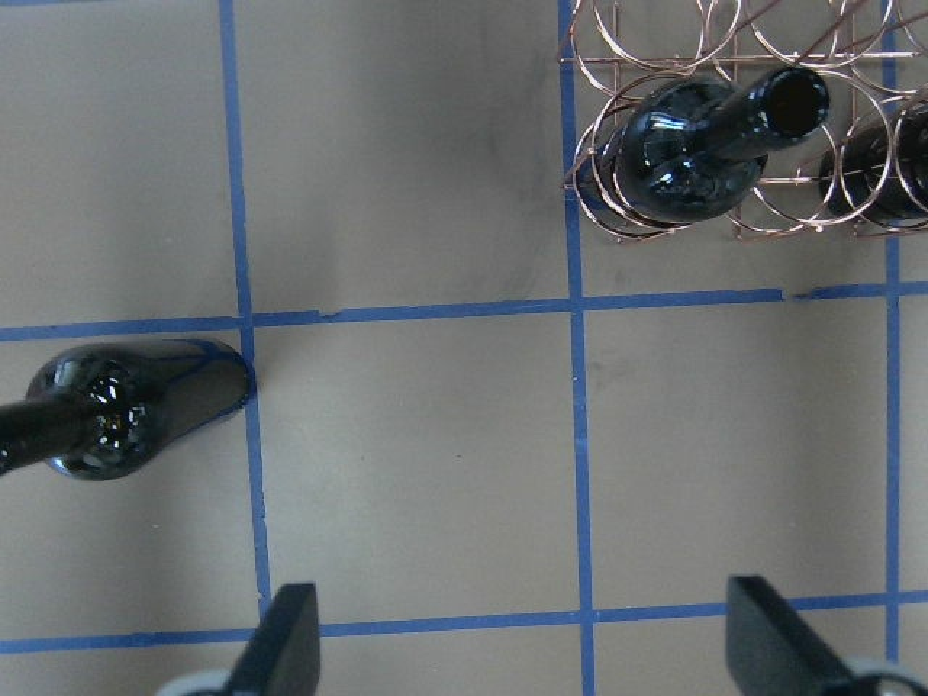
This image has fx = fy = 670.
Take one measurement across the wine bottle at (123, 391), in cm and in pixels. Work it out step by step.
Physical size ≈ 7.0 cm
Edge pixels: (121, 344), (129, 472)
Apparent size = sqrt((129 - 121)^2 + (472 - 344)^2) = 128 px
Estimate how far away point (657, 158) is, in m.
0.324
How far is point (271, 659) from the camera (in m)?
0.114
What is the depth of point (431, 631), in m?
0.516
